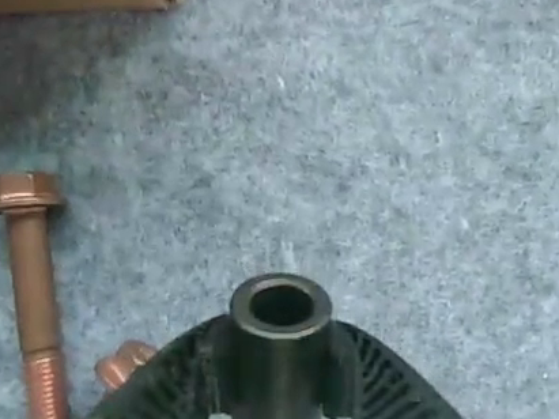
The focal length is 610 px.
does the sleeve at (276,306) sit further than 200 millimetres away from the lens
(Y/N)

N

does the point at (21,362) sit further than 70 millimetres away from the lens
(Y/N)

Y

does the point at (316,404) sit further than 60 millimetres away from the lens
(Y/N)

Y

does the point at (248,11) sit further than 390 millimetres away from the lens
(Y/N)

N

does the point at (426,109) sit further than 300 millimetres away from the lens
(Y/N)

N

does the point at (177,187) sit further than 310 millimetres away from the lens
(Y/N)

N

